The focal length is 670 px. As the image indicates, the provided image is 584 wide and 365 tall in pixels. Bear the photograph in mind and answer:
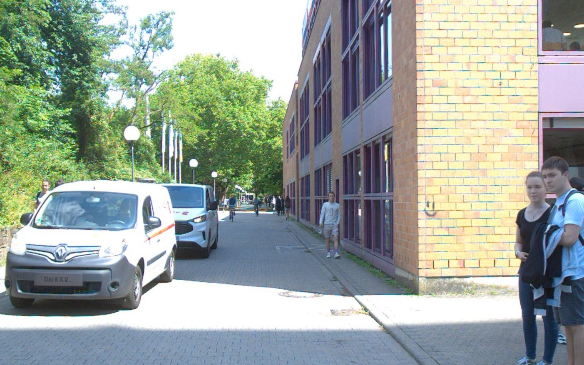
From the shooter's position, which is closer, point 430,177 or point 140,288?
point 140,288

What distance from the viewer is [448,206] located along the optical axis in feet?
35.2

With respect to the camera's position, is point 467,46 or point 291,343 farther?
point 467,46

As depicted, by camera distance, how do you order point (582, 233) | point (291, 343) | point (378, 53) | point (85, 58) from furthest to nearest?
point (85, 58), point (378, 53), point (291, 343), point (582, 233)

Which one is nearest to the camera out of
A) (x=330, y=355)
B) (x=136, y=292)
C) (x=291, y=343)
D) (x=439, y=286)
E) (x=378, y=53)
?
(x=330, y=355)

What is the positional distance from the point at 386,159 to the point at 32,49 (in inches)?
1158

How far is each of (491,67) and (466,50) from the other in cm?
48

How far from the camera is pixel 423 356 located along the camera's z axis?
264 inches

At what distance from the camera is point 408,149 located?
11.4 metres

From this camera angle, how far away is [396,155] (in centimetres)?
1254

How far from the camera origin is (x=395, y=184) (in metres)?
12.6

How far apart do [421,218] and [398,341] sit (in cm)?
347

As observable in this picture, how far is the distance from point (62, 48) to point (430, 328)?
29577 mm

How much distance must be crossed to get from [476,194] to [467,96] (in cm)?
150

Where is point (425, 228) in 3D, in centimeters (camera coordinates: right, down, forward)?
(214, 70, 1069)

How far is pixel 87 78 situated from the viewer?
3430cm

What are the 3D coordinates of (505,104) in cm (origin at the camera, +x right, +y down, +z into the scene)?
(344, -120, 1082)

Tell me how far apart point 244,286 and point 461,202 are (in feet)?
14.2

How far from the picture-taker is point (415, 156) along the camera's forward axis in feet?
36.0

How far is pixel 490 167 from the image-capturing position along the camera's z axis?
35.3 feet

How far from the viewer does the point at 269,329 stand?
8315 millimetres

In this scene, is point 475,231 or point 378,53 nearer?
point 475,231

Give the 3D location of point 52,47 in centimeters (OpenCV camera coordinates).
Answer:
(-1188, -637, 3378)
